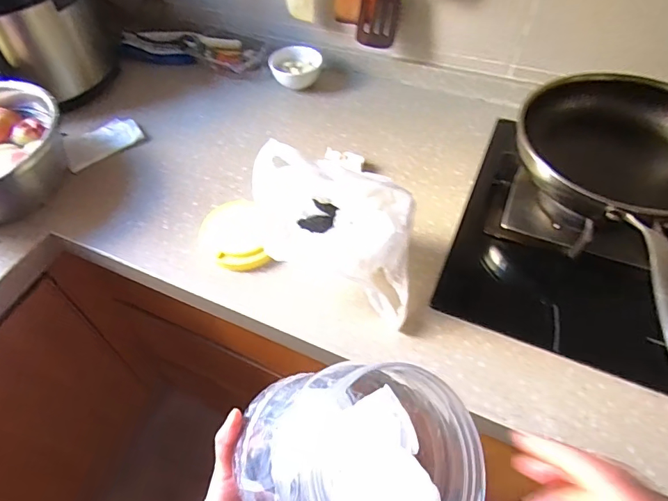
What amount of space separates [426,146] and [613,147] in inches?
10.42

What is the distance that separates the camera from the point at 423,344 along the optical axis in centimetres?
57.2

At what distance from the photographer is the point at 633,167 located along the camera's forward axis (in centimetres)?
67.1

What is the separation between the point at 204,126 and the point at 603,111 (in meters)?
0.64

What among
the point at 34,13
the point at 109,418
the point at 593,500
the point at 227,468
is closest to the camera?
the point at 593,500

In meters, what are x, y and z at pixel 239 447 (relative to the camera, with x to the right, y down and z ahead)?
(-0.078, 0.163, 0.363)

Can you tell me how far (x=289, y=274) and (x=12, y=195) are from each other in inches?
17.21

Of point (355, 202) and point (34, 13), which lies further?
point (34, 13)

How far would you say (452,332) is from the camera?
22.83 inches

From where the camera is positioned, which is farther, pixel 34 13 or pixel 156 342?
pixel 156 342

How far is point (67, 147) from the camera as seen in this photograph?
735mm

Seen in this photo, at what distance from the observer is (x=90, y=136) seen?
2.544 feet

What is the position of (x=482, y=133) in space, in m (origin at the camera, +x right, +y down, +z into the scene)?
(0.254, -0.202, 0.807)

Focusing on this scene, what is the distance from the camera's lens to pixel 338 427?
29.3cm

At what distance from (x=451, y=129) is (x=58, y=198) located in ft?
2.25

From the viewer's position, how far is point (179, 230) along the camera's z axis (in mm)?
670

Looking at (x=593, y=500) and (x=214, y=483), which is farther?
(x=214, y=483)

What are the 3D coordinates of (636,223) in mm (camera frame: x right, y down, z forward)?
(334, -31, 534)

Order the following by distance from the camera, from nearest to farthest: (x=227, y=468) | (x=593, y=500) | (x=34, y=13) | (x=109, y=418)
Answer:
(x=593, y=500)
(x=227, y=468)
(x=34, y=13)
(x=109, y=418)

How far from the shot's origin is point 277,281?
2.061ft

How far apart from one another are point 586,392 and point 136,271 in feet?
1.94

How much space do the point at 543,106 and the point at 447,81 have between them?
0.800ft

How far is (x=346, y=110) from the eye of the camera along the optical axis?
0.84 meters
